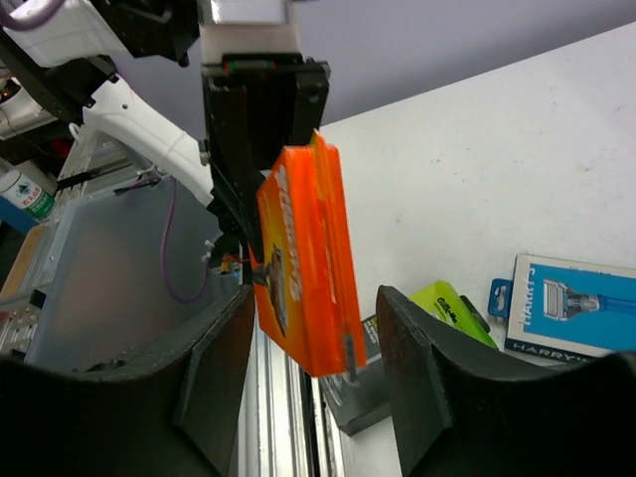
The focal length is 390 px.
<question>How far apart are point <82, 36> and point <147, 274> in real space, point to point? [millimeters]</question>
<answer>roughly 433 mm</answer>
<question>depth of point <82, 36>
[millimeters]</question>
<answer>roughly 366 mm</answer>
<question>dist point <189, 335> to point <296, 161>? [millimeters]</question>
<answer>roughly 95 mm</answer>
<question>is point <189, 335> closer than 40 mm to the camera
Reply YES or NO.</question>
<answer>NO</answer>
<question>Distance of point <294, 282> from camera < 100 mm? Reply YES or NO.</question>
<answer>NO</answer>
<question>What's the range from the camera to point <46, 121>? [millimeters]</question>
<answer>roughly 1214 mm</answer>
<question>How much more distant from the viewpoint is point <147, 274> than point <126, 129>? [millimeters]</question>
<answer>roughly 215 mm</answer>
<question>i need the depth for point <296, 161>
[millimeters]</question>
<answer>roughly 166 mm</answer>
